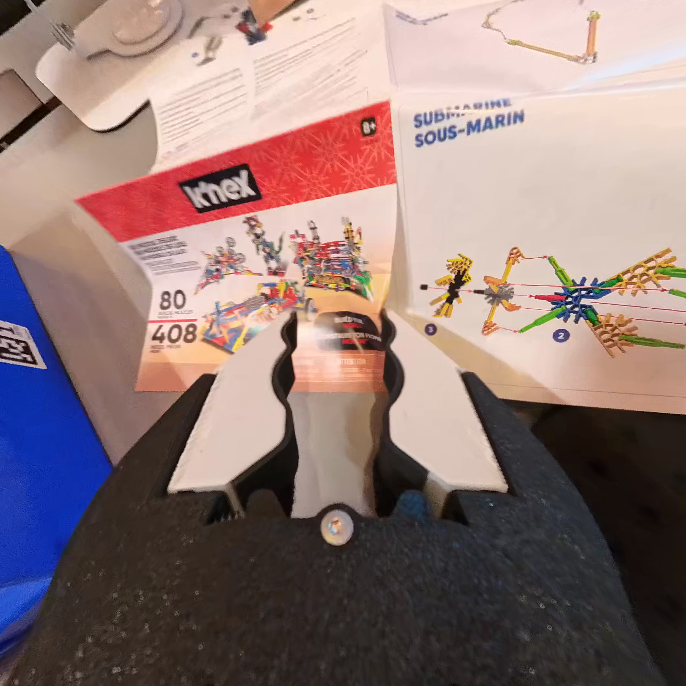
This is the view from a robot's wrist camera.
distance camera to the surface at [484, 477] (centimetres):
6
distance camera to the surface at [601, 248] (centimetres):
17
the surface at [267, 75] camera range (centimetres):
26
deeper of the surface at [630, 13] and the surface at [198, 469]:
surface at [630, 13]
